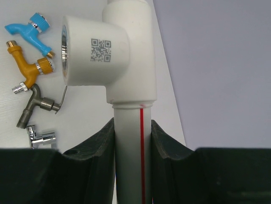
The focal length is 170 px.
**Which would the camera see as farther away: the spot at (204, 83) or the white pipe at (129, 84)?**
the spot at (204, 83)

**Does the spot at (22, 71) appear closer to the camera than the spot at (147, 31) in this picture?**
no

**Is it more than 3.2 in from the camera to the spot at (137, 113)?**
yes

